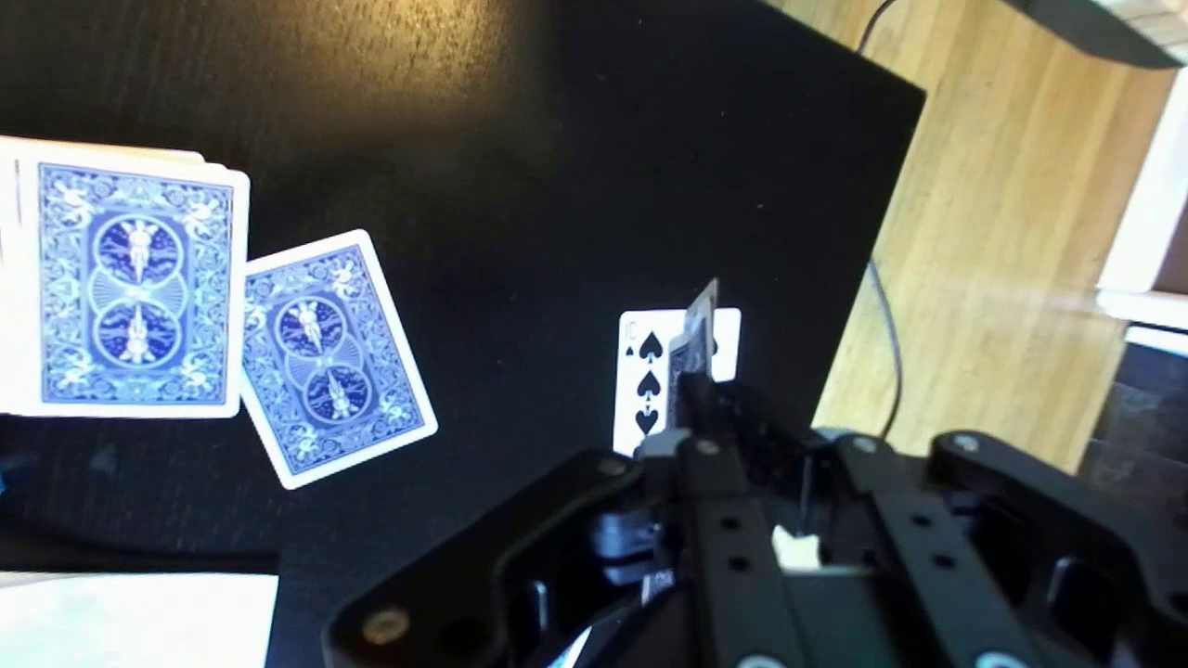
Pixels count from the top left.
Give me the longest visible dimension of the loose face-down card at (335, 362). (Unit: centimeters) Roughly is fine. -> 9 centimetres
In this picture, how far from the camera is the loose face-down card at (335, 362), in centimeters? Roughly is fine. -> 27 centimetres
